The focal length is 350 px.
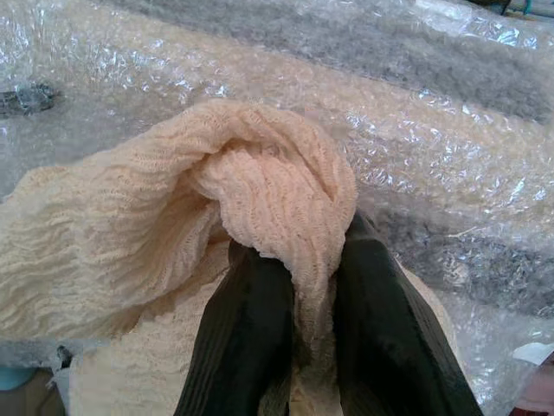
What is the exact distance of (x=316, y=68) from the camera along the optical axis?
19.0 centimetres

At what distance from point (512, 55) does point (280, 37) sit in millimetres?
138

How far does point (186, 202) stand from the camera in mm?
80

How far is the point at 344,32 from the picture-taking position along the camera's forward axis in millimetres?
201

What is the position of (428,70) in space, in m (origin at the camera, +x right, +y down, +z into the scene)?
(0.083, -0.074, 0.193)

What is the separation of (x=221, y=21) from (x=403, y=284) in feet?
0.618

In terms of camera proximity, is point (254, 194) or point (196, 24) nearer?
point (254, 194)

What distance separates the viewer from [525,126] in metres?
0.181

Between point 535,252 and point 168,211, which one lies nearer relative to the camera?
point 168,211

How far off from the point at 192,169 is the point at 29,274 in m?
0.047

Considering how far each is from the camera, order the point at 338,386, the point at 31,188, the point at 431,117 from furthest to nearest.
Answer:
the point at 431,117, the point at 31,188, the point at 338,386

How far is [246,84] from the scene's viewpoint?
0.192 metres

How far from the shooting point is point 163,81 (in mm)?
200

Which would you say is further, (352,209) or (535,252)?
(535,252)

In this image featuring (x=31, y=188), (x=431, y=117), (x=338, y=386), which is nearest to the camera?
(x=338, y=386)

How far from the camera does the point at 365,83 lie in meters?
0.189

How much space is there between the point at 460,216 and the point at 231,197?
173mm

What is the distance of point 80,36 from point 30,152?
0.096m

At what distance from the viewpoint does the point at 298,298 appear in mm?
63

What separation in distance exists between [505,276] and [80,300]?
0.750 feet

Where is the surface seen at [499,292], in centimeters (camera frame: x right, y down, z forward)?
(13.9, 5.6, 22.0)

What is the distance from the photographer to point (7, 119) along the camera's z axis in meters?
0.240

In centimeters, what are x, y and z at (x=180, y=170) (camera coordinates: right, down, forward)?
(-2.0, -0.7, 7.2)
